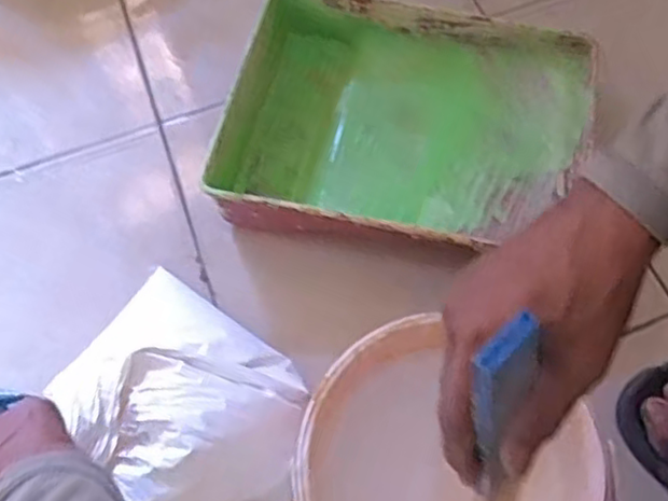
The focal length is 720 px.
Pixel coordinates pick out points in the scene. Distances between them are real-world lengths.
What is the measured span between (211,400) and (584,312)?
34.3 cm

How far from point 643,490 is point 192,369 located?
0.377 m

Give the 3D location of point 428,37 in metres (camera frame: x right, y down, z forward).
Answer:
(0.106, -0.241, 0.779)

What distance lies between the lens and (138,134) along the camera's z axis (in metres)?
0.794

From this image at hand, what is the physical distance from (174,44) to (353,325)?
41.3 centimetres

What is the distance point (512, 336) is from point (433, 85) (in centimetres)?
53.0

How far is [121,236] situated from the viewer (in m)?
0.749

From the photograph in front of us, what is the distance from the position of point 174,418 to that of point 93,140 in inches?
14.69

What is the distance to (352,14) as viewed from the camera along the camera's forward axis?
30.70 inches

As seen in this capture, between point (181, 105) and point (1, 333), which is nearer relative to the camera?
point (1, 333)

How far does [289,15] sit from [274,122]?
0.121 metres

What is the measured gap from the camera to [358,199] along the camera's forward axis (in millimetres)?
711

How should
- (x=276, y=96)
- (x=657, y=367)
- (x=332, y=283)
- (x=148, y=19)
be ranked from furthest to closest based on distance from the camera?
(x=148, y=19)
(x=276, y=96)
(x=332, y=283)
(x=657, y=367)

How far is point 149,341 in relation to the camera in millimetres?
643

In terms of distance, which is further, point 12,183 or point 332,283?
point 12,183

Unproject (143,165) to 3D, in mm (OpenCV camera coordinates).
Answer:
(-202, -94, 774)

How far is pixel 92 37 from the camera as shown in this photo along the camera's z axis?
0.886m

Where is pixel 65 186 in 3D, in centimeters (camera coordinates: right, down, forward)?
(-28.4, -7.1, 77.7)

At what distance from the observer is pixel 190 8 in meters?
0.861

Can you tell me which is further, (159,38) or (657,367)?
(159,38)

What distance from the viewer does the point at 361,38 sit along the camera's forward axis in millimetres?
790

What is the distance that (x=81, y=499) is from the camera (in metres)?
0.379

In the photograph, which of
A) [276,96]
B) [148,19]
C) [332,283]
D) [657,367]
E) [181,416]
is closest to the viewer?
[181,416]
